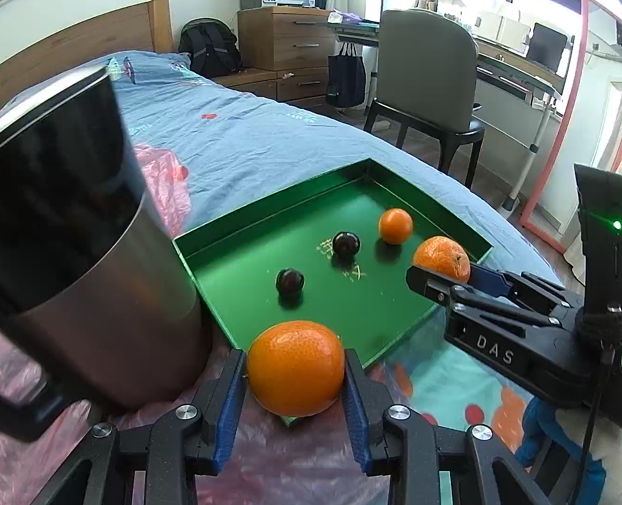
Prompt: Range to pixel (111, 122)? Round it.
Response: 10 cm.

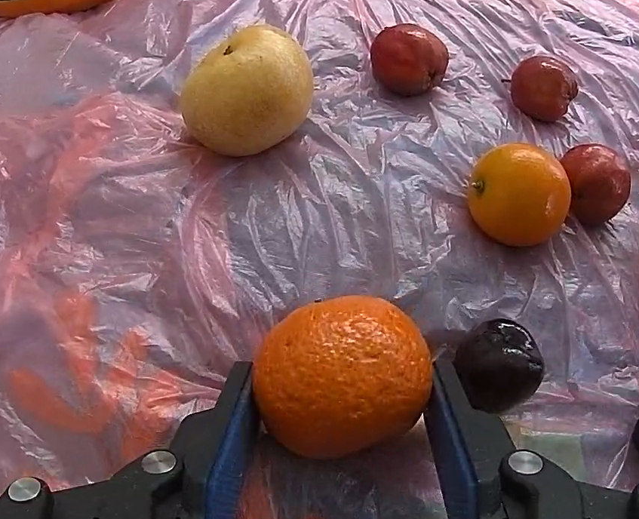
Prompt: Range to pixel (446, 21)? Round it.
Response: 23 cm.

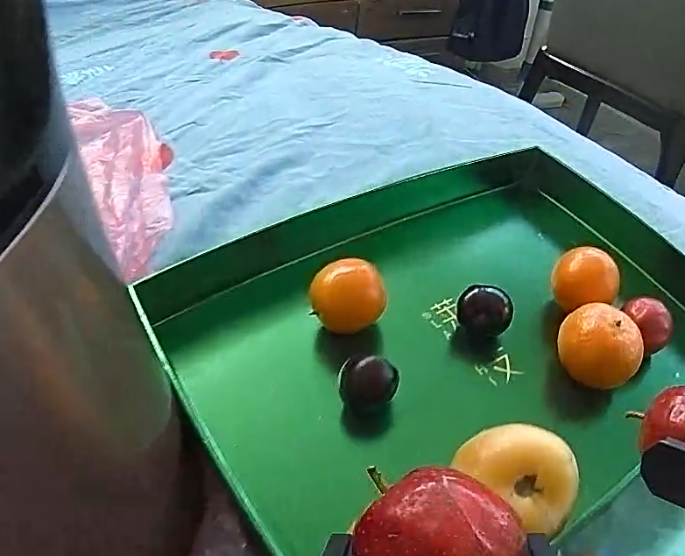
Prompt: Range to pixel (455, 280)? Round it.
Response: 31 cm.

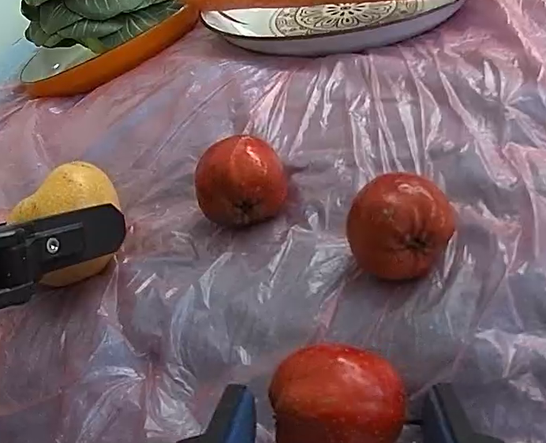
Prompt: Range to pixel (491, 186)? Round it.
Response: 15 cm.

